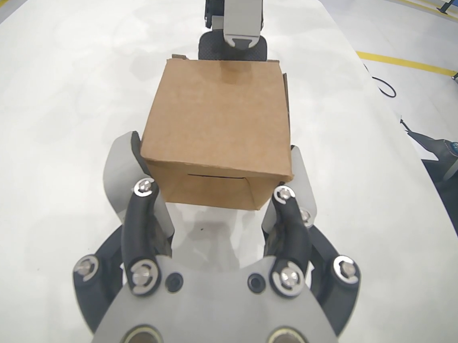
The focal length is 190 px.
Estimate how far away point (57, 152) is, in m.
0.170
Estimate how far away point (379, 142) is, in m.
0.229
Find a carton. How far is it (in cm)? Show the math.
Position in the image: (219, 117)
Endpoints: (144, 130), (290, 136)
Size in pixels = √((290 − 144)² + (136 − 130)²) = 146 px
Physical size ≈ 7.8 cm
Depth = focal length × physical size / size in pixels = 190 × 7.8 / 146 = 10.2 cm
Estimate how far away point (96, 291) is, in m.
0.062
